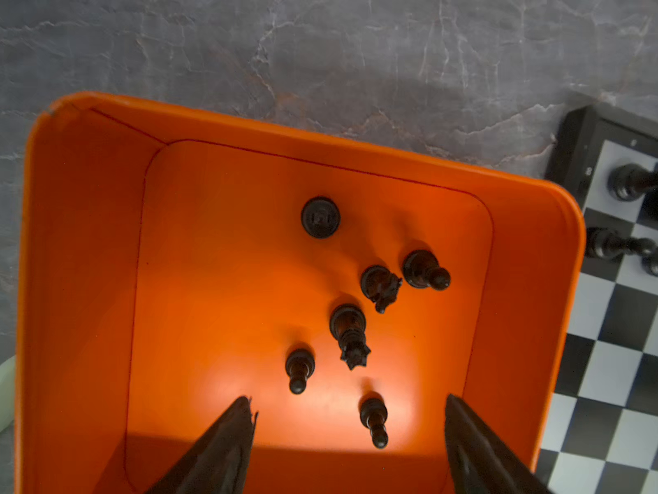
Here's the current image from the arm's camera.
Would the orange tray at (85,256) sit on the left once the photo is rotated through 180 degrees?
no
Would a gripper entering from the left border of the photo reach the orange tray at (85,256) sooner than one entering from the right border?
yes
